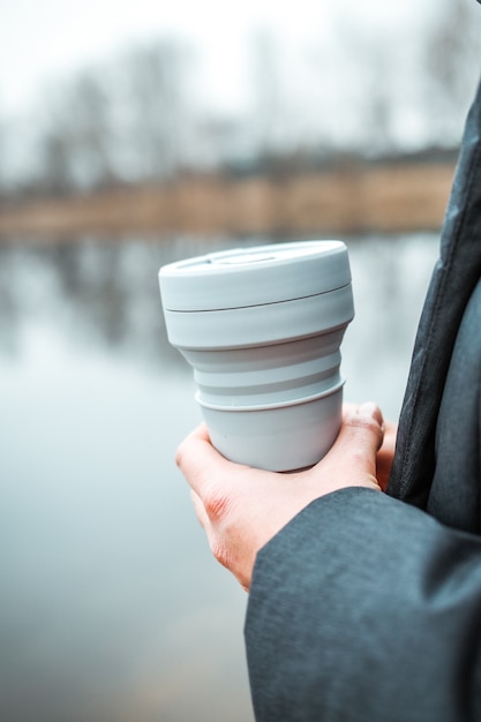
(1) How wide is the collapsible silicone cup at [265, 345] from the gripper's point of view in inches? Tell me briefly.
Solution: Around 3.2 inches across.
(2) What length does the cup lid at [254, 275] have in inches? Tell me briefly.
Solution: That's around 3.6 inches.
